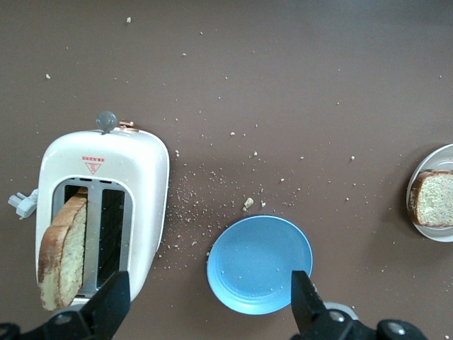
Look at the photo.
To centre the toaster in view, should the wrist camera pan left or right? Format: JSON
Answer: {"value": "left"}
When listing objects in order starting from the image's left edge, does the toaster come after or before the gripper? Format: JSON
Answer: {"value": "before"}
